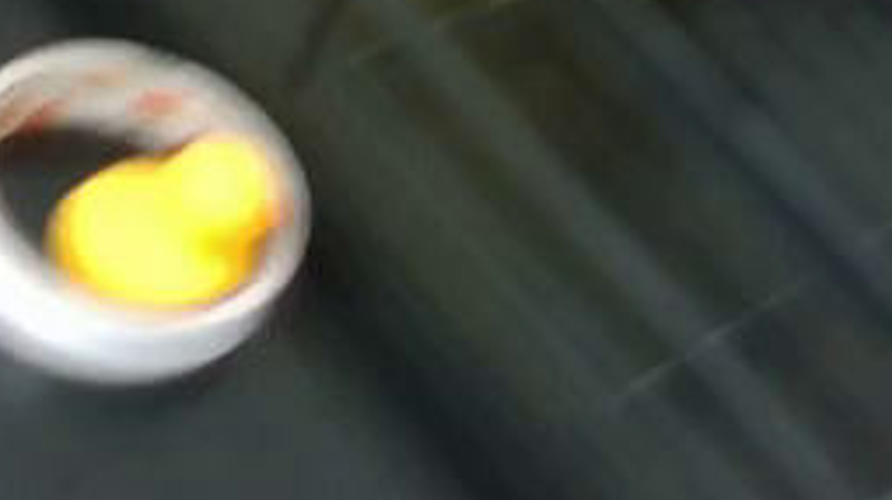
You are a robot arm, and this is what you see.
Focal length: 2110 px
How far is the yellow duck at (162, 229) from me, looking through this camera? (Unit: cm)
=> Close to 52.9 centimetres.
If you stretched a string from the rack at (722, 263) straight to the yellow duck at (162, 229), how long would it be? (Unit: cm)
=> Just about 18.9 centimetres.
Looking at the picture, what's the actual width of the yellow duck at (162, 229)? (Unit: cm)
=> Somewhere near 5.7 centimetres.
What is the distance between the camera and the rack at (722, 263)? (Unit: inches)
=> The camera is 25.1 inches from the rack at (722, 263).
